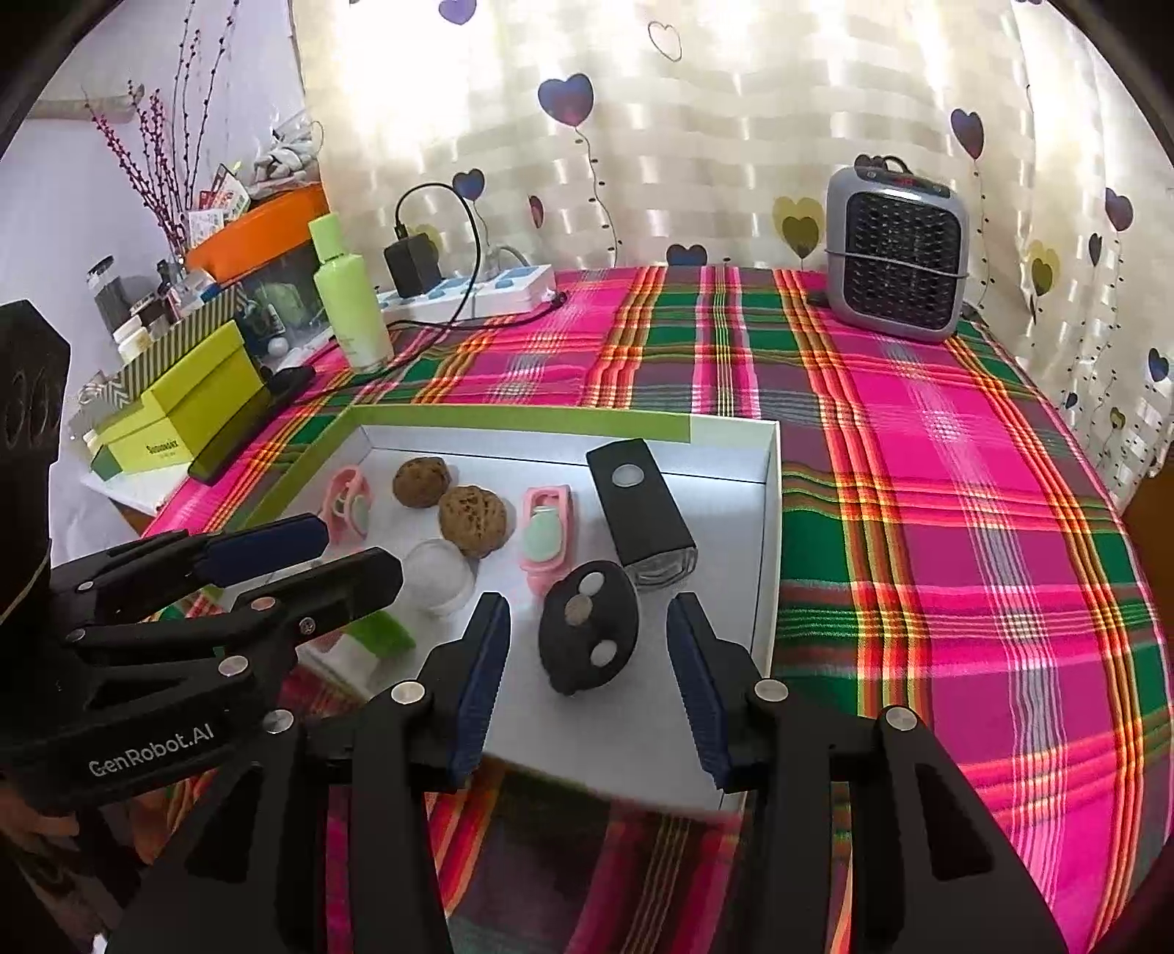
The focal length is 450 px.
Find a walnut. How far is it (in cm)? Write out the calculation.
Position in the image: (470, 511)
Edge pixels: (472, 486), (472, 555)
Size in the image = 555 − 486 = 69 px
Real size ≈ 2.9 cm
Depth = focal length × real size / size in the image = 450 × 2.9 / 69 = 18.9 cm
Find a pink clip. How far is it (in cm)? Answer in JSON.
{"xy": [348, 492], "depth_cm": 21.4}
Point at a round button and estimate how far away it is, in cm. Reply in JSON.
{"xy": [625, 475], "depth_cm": 18.1}
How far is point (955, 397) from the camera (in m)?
0.219
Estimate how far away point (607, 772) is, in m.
0.121
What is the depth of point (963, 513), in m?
0.159
